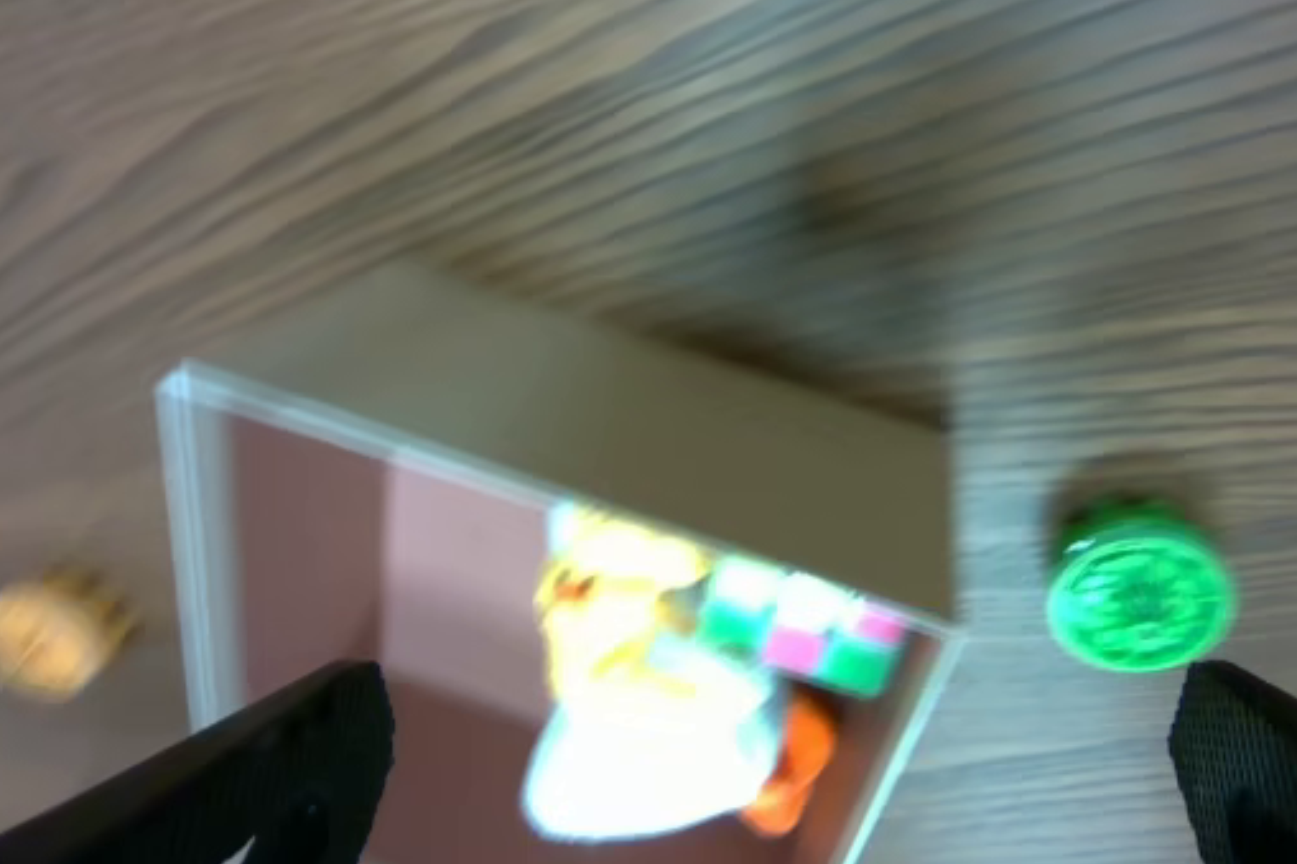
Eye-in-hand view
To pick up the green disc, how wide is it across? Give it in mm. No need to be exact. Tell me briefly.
I'd estimate 51 millimetres.
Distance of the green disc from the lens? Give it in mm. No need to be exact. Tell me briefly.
Roughly 244 millimetres.
